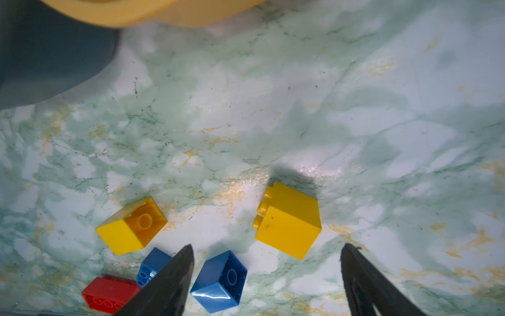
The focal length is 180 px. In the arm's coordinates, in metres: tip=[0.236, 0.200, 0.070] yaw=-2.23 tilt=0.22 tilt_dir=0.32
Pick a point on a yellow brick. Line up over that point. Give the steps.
Yellow brick: pixel (128, 229)
Going straight down, the gripper lands at: (271, 217)
Error right in the image ≈ -0.123 m
Error up in the image ≈ -0.029 m
Image right, in the arm's axes = (cos(yaw), sin(yaw)) = (cos(-2.23), sin(-2.23)) = (-0.612, -0.790)
Image up, in the arm's axes = (-sin(yaw), cos(yaw)) = (0.790, -0.612)
Move = error right × image right + error up × image up = -0.123 × (-0.612, -0.790) + (-0.029) × (0.790, -0.612) = (0.052, 0.115) m
Target = tip + move = (0.236, 0.200) + (0.052, 0.115) = (0.288, 0.315) m
Distance to move = √(0.052² + 0.115²) = 0.126 m
Lined up before the move (within 0.02 m)? 0.126 ≥ 0.02, so no
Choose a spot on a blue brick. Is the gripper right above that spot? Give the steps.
Blue brick: pixel (218, 286)
Going straight down, the gripper lands at: (271, 217)
Error right in the image ≈ -0.048 m
Error up in the image ≈ -0.077 m
Image right, in the arm's axes = (cos(yaw), sin(yaw)) = (cos(-2.23), sin(-2.23)) = (-0.612, -0.790)
Image up, in the arm's axes = (-sin(yaw), cos(yaw)) = (0.790, -0.612)
Move = error right × image right + error up × image up = -0.048 × (-0.612, -0.790) + (-0.077) × (0.790, -0.612) = (-0.031, 0.085) m
Target = tip + move = (0.236, 0.200) + (-0.031, 0.085) = (0.205, 0.285) m
Distance to move = √((-0.031)² + 0.085²) = 0.090 m
Lined up (within 0.02 m)? 0.090 ≥ 0.02, so no
